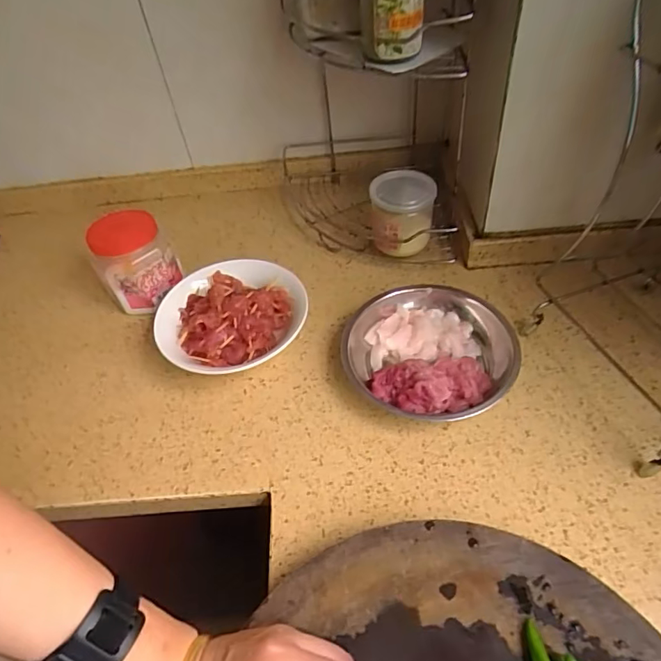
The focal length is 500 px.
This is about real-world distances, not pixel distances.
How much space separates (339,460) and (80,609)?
273 mm

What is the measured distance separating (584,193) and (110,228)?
62.7 cm

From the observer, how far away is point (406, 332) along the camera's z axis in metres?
0.619

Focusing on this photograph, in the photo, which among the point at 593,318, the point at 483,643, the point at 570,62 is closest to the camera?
the point at 483,643

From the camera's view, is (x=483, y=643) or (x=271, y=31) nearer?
(x=483, y=643)

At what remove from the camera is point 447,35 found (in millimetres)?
575

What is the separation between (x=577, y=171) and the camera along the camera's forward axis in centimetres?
65.7

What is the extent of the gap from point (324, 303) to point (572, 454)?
355 millimetres

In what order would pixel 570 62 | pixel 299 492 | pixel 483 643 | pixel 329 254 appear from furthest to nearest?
1. pixel 329 254
2. pixel 570 62
3. pixel 299 492
4. pixel 483 643

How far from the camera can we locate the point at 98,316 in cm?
71.2

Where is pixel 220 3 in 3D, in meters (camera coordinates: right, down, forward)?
(-0.179, -0.534, 0.819)

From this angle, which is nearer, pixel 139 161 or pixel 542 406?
pixel 542 406

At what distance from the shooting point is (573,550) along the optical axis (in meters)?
0.453

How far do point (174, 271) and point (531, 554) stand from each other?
0.547 meters

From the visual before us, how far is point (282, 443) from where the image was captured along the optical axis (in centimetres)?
55.0

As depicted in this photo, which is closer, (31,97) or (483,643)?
(483,643)

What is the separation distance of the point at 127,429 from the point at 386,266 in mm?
406

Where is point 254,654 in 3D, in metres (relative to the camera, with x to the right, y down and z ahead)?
(-0.048, 0.205, 0.316)

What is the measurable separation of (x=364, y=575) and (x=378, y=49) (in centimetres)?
52.4

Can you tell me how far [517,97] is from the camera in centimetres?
58.6

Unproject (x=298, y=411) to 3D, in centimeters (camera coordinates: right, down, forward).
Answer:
(-3.6, 9.3, 57.5)

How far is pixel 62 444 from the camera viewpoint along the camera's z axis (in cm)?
57.3

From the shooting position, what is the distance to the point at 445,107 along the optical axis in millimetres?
781
